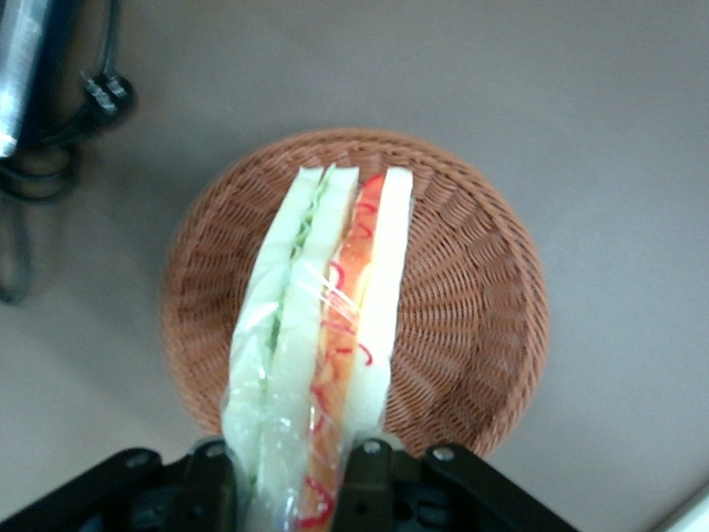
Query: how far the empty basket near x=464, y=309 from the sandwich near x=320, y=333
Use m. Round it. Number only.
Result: 0.26
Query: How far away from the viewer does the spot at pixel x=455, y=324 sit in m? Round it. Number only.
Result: 0.37
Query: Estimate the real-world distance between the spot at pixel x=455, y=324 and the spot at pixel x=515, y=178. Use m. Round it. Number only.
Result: 0.13
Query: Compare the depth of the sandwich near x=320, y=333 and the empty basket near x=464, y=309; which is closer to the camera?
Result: sandwich
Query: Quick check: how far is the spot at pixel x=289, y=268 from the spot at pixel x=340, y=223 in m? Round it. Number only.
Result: 0.03
